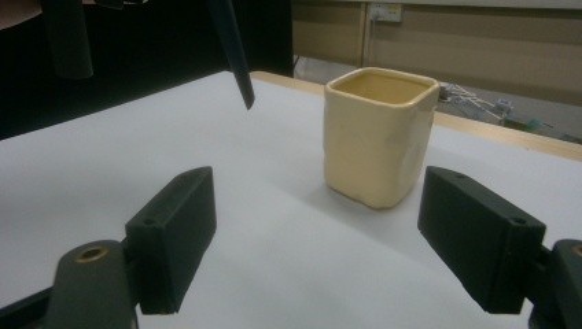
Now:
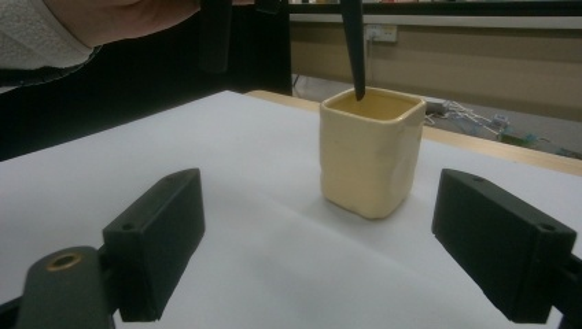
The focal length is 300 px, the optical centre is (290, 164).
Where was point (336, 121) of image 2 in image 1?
[343, 104]
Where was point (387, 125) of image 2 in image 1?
[399, 109]
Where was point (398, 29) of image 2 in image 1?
[403, 8]
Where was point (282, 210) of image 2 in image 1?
[283, 198]
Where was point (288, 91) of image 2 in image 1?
[289, 72]
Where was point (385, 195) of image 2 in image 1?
[392, 183]
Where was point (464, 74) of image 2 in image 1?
[470, 57]
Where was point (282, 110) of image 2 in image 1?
[283, 92]
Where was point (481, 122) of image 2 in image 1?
[484, 107]
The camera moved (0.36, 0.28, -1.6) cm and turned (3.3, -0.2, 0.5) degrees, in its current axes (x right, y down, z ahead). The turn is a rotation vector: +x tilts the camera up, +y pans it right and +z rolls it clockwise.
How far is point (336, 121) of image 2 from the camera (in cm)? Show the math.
Same point in image 1: (343, 104)
Lens distortion: small
Without the rotation = (343, 104) rotated by (-3.3, 0.2, -0.5) degrees = (343, 121)
Parallax in x = 343 - 336 = 7 px, too small to triangulate
Depth by eye: about 26.8 cm
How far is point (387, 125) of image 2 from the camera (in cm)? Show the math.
Same point in image 1: (399, 109)
Lens distortion: small
Without the rotation = (399, 109) rotated by (-3.3, 0.2, -0.5) degrees = (399, 126)
Parallax in x = 399 - 387 = 12 px
Pixels from centre = 399 - 290 = 109 px
Depth = (focal length * move right - pixels from centre * move ahead) / parallax = (300 * 0.36 - 109 * (-1.6)) / 12 = (108 - (-174.4)) / 12 = 282.4 / 12 = 23.5 cm
